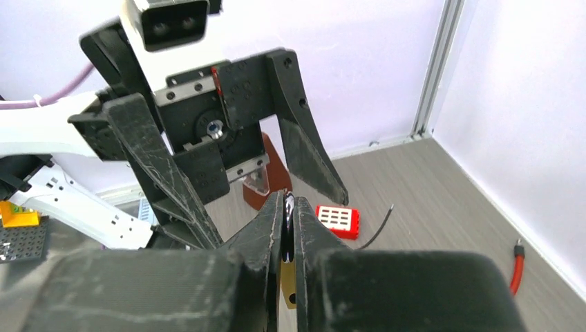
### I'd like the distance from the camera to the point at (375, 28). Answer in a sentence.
That's 70.5 centimetres.

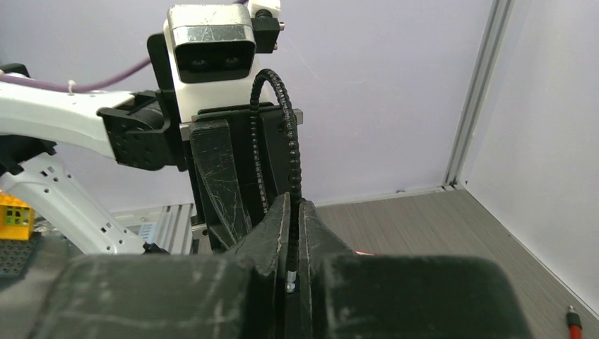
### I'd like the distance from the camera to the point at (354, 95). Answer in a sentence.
That's 72.2 centimetres.

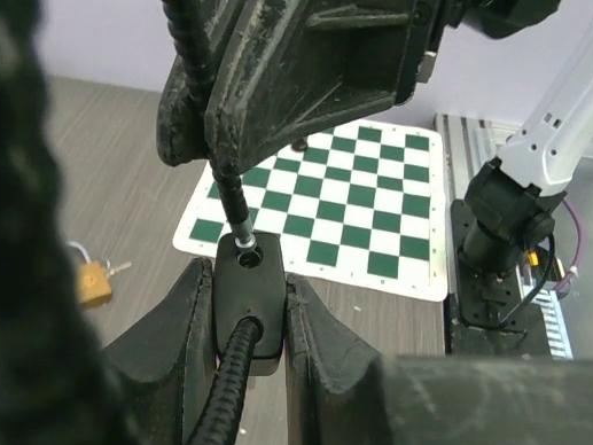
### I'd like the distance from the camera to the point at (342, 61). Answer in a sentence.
That's 13.5 centimetres.

